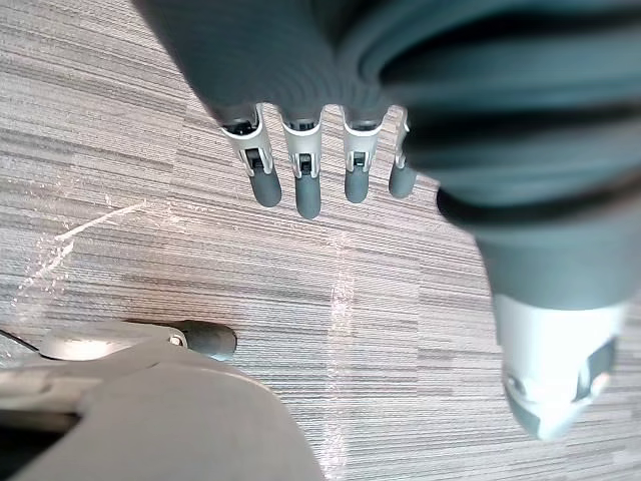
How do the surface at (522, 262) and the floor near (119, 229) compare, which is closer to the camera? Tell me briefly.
Going with the surface at (522, 262).

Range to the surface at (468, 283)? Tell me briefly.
Somewhere near 0.739 metres.

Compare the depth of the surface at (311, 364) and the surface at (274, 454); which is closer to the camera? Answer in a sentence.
It's the surface at (274, 454).

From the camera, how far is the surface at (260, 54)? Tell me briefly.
About 0.065 metres.

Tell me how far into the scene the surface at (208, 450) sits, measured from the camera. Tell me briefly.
Looks like 0.106 metres.

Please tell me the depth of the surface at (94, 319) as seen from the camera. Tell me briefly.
Approximately 0.475 metres.

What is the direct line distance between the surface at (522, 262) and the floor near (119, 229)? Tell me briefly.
0.578 metres

